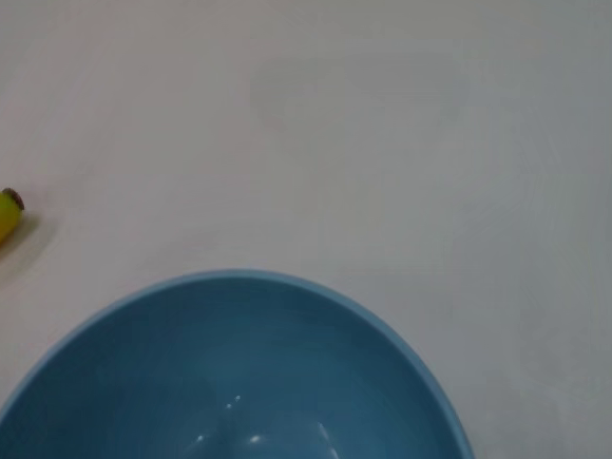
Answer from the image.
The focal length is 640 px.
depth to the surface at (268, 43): 35.4 centimeters.
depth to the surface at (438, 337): 25.0 centimeters.
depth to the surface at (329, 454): 23.6 centimeters.
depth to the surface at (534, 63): 30.8 centimeters.
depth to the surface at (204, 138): 32.9 centimeters.
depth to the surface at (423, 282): 26.3 centimeters.
